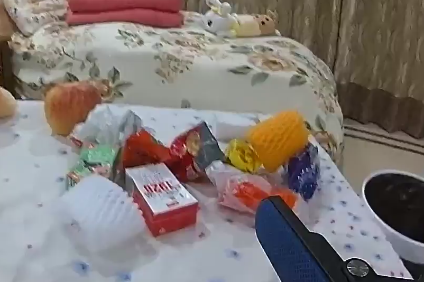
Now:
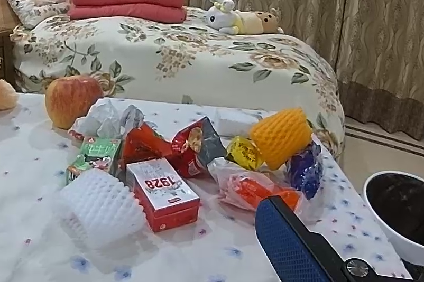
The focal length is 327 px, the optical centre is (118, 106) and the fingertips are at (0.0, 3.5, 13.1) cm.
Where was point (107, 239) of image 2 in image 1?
[107, 243]
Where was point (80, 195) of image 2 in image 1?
[80, 200]
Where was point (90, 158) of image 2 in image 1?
[89, 164]
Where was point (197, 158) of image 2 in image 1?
[195, 162]
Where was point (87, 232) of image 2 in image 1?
[88, 237]
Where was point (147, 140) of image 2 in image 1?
[145, 146]
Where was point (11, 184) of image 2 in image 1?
[12, 190]
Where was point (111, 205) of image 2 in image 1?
[111, 210]
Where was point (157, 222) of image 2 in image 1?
[156, 225]
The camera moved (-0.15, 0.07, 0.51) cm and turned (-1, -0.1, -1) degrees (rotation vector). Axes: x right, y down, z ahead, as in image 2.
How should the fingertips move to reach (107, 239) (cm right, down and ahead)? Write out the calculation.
In image 1: (107, 243)
Lens distortion: too large to triangulate
Estimated depth ≈ 26.3 cm
Right of the camera ≈ -1.0 cm
Down from the camera ≈ 11.4 cm
Offset = (right, down, depth) - fingertips = (-1.0, 11.4, 26.3) - (0.0, 3.5, 13.1) = (-1.0, 7.9, 13.2) cm
Would the fingertips close on that exact spot? no
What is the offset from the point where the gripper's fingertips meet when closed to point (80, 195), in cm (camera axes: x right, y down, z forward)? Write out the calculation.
In image 1: (80, 200)
Lens distortion: small
Corrected for the turn = (80, 200) rotated by (1, 0.1, 1) degrees = (79, 193)
Parallax in y = 193 - 195 = -2 px, too small to triangulate
Estimated depth ≈ 27.9 cm
Right of the camera ≈ -3.4 cm
Down from the camera ≈ 7.8 cm
Offset = (right, down, depth) - fingertips = (-3.4, 7.8, 27.9) - (0.0, 3.5, 13.1) = (-3.4, 4.3, 14.8) cm
Would the fingertips close on that exact spot? no
